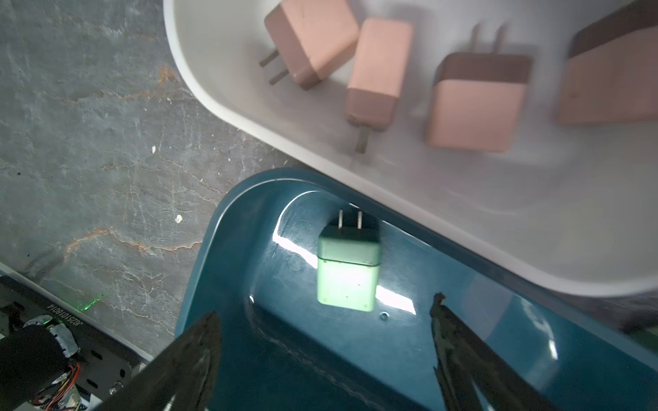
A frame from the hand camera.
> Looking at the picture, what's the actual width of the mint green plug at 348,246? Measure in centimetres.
roughly 4.1 centimetres
